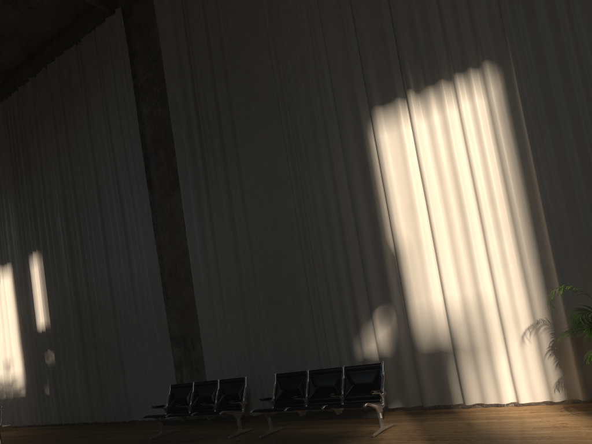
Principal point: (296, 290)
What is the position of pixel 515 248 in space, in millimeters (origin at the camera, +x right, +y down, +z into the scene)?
(2781, -536, 6423)

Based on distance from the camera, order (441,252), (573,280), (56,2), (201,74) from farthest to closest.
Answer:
(56,2) > (201,74) > (441,252) > (573,280)

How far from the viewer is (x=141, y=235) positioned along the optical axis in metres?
10.5

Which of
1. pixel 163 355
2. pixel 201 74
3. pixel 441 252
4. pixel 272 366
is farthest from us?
pixel 163 355

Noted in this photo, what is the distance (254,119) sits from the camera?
870cm

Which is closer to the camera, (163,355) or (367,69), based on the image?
(367,69)

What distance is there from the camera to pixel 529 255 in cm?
628

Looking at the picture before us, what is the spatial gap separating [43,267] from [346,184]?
28.5 ft

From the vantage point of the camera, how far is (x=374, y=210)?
7444 mm

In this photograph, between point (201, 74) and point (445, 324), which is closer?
point (445, 324)

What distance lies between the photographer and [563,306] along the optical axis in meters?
6.03

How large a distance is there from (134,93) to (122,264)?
3.62m

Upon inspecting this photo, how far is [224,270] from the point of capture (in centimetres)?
915

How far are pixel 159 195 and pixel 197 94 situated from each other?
2168 mm

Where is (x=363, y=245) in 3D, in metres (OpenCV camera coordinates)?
(1.00, -0.67, 7.55)

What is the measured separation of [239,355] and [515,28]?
6.41 metres

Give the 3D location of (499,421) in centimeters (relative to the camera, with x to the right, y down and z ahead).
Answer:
(238, 153, 595)

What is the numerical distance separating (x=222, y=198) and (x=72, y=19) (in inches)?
258

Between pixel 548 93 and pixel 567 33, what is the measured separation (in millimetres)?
693

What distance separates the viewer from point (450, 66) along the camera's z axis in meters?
6.84

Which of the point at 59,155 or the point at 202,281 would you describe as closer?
the point at 202,281

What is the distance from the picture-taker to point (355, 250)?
7.73 meters

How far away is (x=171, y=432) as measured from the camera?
29.3ft
